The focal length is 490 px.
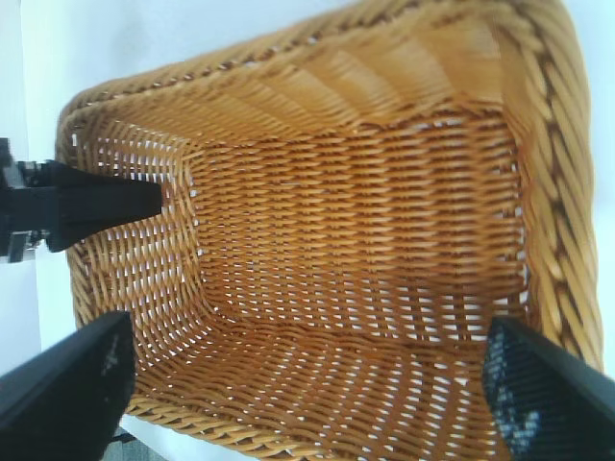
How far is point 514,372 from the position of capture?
0.352ft

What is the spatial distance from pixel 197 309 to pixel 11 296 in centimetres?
44.6

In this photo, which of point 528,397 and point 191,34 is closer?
point 528,397

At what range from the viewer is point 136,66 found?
1.516ft

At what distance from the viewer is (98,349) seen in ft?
0.333

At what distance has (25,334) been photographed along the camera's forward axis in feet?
2.216

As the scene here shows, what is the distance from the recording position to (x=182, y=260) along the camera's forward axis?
34.6cm

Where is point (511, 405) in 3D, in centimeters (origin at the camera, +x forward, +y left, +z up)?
(10.9, -4.4, -4.1)

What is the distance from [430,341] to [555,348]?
16.7 cm

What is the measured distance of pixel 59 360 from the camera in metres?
0.092

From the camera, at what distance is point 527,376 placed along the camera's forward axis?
4.03 inches

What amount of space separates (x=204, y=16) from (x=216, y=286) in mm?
216

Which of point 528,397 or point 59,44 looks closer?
point 528,397

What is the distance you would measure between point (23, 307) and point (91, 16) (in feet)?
1.312

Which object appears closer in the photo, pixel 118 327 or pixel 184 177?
pixel 118 327

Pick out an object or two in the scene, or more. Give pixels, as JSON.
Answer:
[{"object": "empty basket", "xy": [356, 250]}]

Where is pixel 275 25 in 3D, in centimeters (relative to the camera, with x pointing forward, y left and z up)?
(34.7, 2.5, 13.6)

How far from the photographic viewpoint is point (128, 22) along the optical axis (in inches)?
18.42
